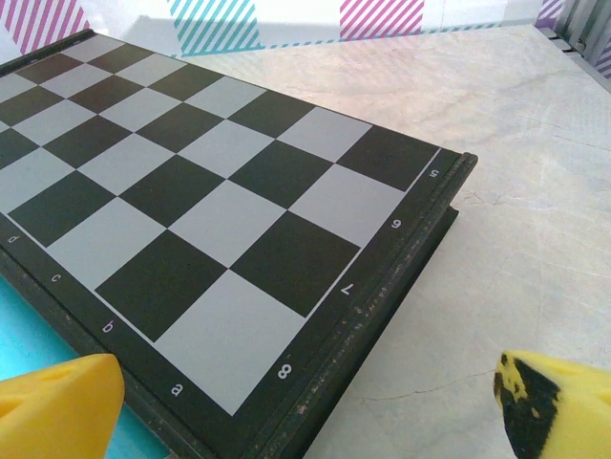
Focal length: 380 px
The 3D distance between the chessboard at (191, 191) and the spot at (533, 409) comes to 16 cm.
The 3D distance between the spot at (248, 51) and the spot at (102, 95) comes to 18 cm.
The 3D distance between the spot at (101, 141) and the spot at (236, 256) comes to 13 cm.
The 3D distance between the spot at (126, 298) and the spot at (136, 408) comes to 4 cm.
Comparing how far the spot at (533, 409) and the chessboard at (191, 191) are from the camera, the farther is the chessboard at (191, 191).
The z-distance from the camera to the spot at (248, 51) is 38 cm.
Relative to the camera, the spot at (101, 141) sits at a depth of 22 cm.
